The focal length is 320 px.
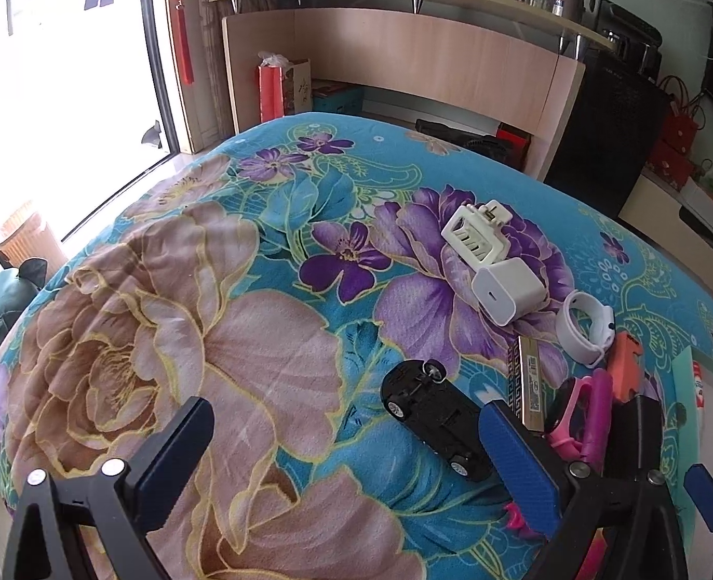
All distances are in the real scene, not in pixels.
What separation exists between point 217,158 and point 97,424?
0.295 metres

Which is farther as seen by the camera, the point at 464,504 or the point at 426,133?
the point at 426,133

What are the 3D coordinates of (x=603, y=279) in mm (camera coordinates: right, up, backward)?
(246, 14, -247)

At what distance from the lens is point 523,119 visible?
1.071 m

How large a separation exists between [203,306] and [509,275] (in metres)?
0.212

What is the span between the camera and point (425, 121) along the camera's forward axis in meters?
1.176

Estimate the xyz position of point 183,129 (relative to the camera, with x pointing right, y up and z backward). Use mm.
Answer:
(-762, 729, -1141)

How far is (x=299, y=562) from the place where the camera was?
109 mm

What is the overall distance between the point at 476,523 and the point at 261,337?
163 mm

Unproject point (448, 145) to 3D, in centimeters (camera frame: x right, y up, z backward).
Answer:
(12.5, 19.5, -38.6)

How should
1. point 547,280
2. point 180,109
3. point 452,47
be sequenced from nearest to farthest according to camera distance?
point 547,280
point 452,47
point 180,109

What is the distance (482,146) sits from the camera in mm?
903

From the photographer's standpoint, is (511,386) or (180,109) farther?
(180,109)

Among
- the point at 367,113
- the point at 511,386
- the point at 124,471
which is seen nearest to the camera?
the point at 124,471

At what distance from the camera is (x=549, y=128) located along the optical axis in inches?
31.39

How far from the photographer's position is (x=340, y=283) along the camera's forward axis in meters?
0.221

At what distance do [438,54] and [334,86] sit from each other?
20.75 inches

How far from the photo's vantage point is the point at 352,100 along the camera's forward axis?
55.88 inches

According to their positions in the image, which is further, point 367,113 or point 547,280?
point 367,113

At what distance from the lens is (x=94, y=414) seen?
136mm

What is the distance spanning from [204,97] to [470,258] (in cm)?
138.7

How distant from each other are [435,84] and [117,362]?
145.0cm

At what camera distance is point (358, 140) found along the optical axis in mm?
364
